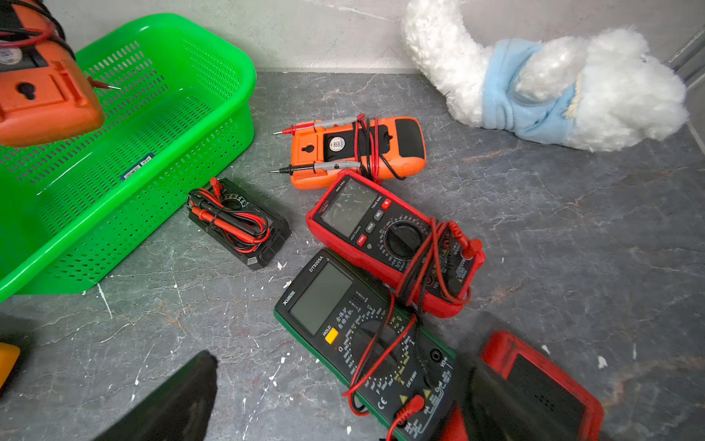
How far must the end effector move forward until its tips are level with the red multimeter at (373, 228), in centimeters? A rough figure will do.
16 cm
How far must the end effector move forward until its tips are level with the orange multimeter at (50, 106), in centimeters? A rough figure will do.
18 cm
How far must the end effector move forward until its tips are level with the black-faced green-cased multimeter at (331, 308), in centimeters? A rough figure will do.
12 cm
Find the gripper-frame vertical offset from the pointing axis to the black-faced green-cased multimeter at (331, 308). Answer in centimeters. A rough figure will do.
Down 9 cm
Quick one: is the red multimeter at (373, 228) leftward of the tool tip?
No
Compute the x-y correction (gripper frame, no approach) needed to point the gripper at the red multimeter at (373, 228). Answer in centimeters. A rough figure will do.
Right 3 cm, then down 3 cm
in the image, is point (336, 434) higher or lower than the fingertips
Lower
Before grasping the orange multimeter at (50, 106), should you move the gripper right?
No
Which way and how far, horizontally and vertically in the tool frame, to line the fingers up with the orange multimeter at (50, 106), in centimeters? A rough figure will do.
Left 26 cm, then up 8 cm
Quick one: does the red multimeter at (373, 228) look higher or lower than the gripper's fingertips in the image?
Higher
